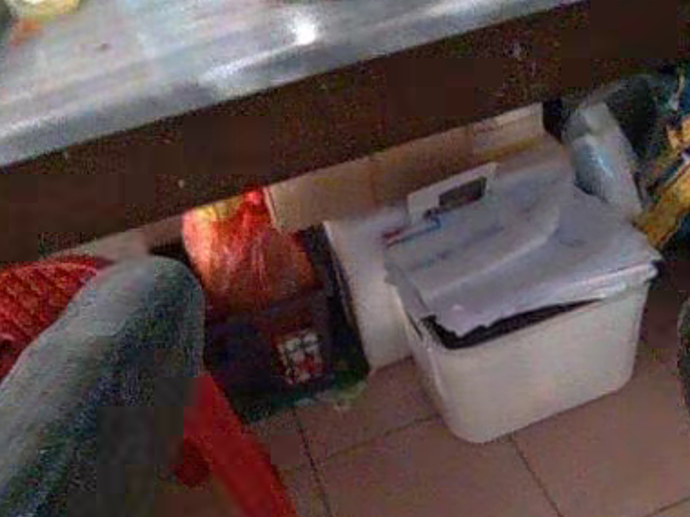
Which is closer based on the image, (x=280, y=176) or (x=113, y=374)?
(x=113, y=374)

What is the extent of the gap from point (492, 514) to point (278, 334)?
408 millimetres

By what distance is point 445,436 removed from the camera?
3.507 ft

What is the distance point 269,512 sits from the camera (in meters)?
0.810

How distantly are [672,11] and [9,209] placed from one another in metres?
0.441

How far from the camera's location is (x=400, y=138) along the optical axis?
19.31 inches

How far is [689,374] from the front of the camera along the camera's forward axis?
0.100 meters

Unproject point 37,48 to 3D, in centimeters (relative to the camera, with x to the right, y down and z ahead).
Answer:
(-21.5, -14.7, 52.9)

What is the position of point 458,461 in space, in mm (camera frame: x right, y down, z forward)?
(159, 287, 1028)

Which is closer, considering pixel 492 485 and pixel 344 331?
pixel 492 485

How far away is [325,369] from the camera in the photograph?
1.196 metres

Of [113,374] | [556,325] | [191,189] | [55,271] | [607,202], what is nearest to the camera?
[113,374]

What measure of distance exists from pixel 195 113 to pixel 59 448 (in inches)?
15.33

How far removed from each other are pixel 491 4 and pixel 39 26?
1.157 feet

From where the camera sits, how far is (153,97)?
1.337ft

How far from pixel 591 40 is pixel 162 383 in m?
0.468

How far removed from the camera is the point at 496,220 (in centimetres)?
101.6

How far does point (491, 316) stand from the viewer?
898 millimetres

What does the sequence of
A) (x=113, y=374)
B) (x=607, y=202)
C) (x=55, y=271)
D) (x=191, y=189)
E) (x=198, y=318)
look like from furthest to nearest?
1. (x=607, y=202)
2. (x=55, y=271)
3. (x=191, y=189)
4. (x=198, y=318)
5. (x=113, y=374)

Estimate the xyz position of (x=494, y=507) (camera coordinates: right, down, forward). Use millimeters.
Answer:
(197, 328, 958)

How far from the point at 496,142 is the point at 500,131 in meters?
0.017

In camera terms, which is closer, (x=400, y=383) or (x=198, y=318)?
(x=198, y=318)

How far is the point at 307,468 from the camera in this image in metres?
1.078
